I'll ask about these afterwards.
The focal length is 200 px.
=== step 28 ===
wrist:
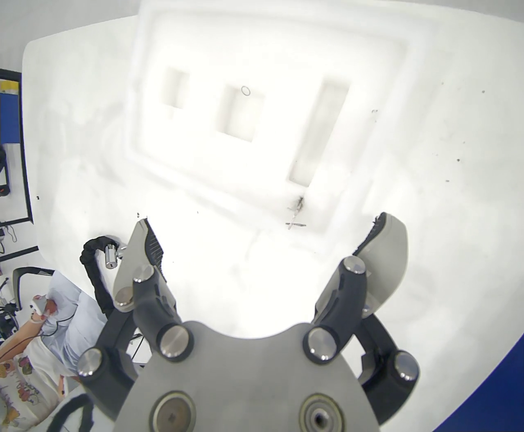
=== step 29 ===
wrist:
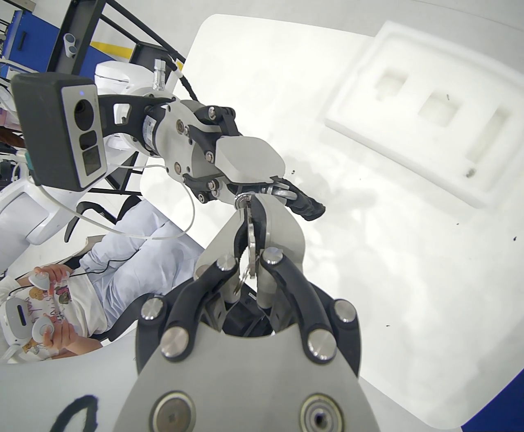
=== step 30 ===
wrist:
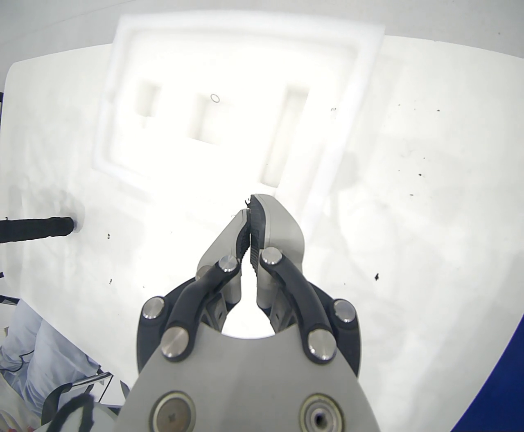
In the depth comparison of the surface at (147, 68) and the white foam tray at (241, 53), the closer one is the white foam tray at (241, 53).
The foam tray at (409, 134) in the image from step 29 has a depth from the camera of 0.313 m.
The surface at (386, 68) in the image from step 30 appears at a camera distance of 0.180 m.
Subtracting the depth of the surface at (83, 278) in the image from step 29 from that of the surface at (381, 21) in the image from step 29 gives 0.134 m.
